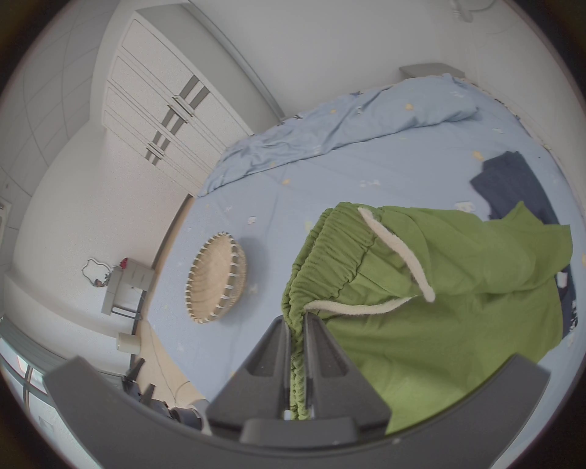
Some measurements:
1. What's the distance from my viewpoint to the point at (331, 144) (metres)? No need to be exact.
Around 0.51 m.
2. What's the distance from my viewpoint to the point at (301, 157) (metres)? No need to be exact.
Around 0.59 m.
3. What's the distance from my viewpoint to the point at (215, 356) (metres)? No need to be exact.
Around 0.36 m.
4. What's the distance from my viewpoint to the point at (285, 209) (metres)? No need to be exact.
Around 0.49 m.
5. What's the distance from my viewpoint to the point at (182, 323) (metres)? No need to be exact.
Around 0.50 m.
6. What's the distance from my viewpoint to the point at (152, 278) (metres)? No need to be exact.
Around 2.34 m.
